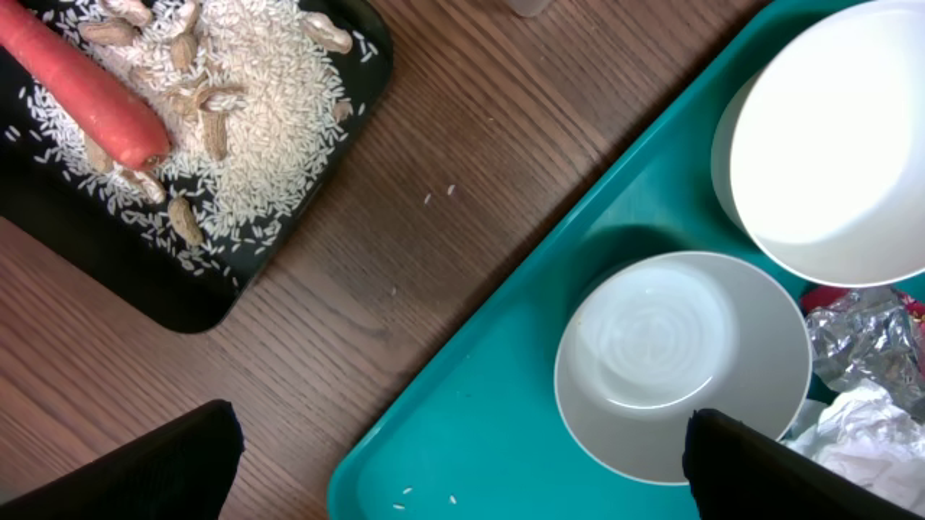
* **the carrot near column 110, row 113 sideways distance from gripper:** Left by 17.1cm
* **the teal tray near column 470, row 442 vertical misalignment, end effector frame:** Down by 15.4cm
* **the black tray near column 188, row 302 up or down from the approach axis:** Down
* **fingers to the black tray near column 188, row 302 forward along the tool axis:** 15.4cm
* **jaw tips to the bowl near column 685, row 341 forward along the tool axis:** 14.6cm
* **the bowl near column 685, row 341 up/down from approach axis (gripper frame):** Down by 8.4cm
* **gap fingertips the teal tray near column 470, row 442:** 20.7cm
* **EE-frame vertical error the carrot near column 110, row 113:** Up by 3.7cm
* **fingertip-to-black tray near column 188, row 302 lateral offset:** Left by 15.4cm
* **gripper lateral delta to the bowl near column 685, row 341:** Right by 12.5cm
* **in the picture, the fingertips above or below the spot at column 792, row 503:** Above
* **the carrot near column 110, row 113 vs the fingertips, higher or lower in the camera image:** Higher
